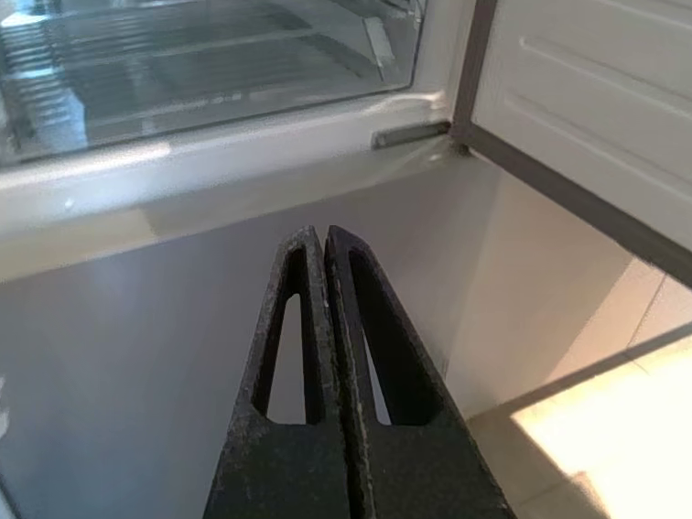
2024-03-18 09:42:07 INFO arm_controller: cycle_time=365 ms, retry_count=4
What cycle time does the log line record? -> The log line records a cycle time of 365 ms.
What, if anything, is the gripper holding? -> The gripper is not holding anything.
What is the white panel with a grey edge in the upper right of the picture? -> An open refrigerator door
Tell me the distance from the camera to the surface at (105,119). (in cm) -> 51.3 centimetres.
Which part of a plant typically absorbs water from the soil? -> The roots
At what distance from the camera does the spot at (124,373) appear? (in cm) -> 57.6 centimetres.
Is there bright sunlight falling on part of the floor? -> Yes, bright sunlight falls on part of the floor.
